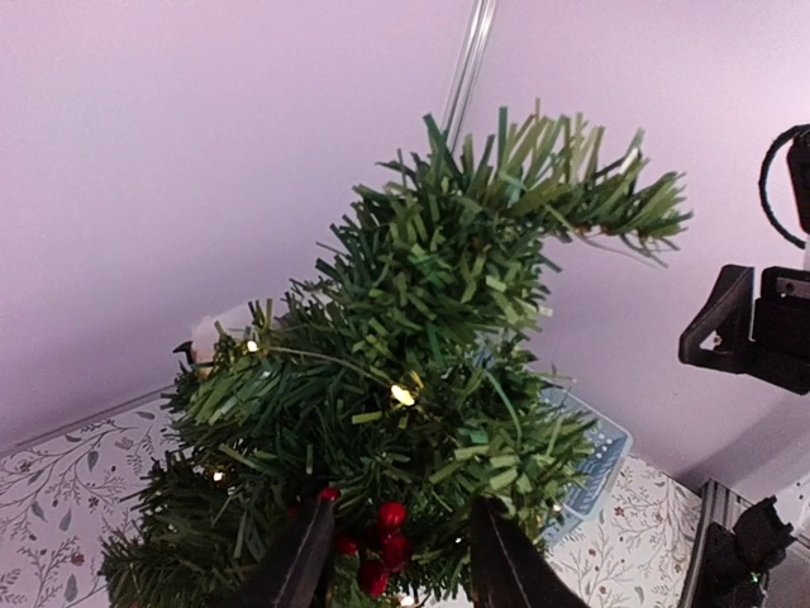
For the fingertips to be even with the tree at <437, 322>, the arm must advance 1.1 inches.
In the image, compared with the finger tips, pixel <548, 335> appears higher.
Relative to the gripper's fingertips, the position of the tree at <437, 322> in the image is higher.
